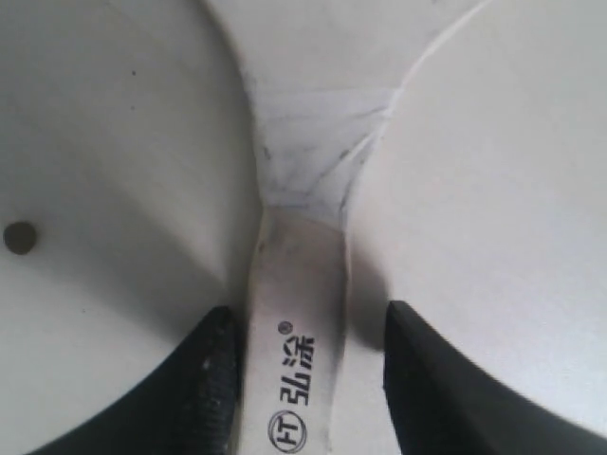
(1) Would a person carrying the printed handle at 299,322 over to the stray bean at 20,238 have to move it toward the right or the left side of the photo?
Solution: left
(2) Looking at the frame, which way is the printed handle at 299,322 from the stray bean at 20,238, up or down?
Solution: down
